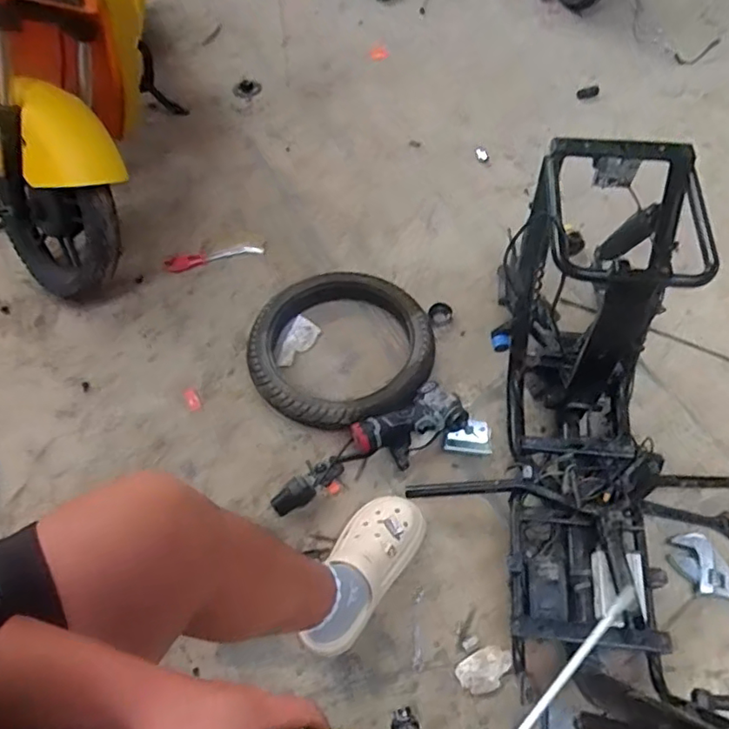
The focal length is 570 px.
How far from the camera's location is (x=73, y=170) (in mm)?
1045

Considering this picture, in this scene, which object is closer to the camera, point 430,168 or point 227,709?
point 227,709

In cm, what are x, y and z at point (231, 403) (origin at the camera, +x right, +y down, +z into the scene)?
(-26.0, 7.7, 113.3)

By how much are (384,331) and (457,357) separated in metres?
0.160

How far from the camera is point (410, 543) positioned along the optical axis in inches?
36.24

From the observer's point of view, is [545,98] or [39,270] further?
[545,98]

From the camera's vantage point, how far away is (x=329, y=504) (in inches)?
39.87

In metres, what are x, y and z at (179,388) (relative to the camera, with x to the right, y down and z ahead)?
(-0.362, 0.048, 1.134)

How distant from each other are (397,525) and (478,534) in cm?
17.5

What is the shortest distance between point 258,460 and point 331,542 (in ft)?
0.686

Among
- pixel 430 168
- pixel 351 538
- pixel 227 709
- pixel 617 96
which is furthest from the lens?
pixel 617 96

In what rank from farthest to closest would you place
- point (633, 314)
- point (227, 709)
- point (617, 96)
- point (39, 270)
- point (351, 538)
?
point (617, 96)
point (39, 270)
point (351, 538)
point (633, 314)
point (227, 709)

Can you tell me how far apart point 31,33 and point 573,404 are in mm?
1110

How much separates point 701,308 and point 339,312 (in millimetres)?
775

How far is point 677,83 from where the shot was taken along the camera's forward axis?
170.2 cm

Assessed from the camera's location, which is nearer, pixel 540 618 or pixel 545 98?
pixel 540 618

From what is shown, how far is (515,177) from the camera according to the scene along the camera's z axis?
1.556 m

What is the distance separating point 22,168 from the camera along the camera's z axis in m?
1.069

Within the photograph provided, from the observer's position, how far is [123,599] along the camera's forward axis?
19.01 inches

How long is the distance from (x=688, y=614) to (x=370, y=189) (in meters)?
1.132

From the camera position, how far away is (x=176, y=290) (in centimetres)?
127.8

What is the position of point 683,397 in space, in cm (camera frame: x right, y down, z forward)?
(62.7, 6.6, 111.4)

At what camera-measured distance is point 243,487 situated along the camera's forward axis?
104.0 cm
